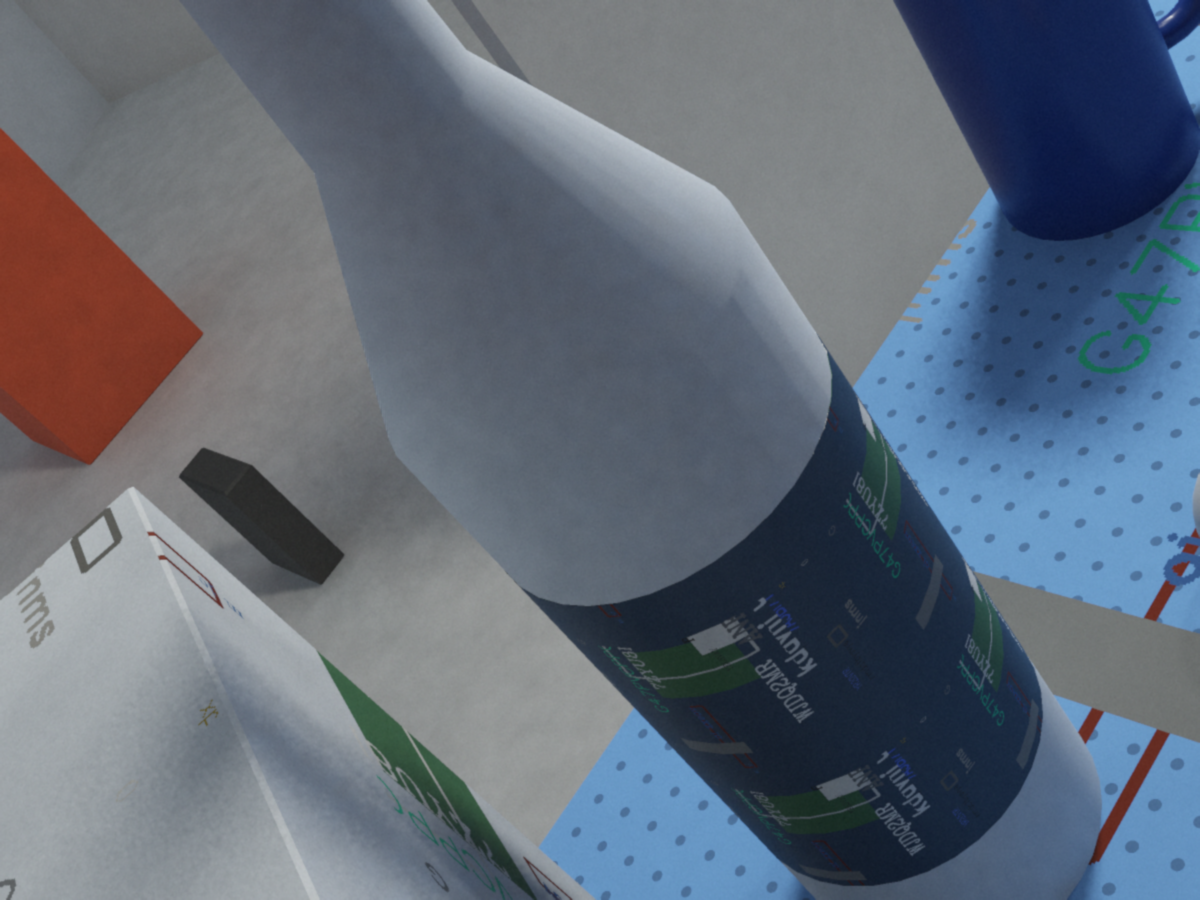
Query: Which one is less deep in the scene, pixel (818,491) or pixel (1006,306)?
Result: That would be pixel (818,491).
Query: Would you say pixel (247,639) sits under 600 millimeters away from the camera?
Result: yes
Query: Checking: how far is pixel (906,816) from pixel (1006,306)? (in millimetres)
Result: Estimated: 223 millimeters.
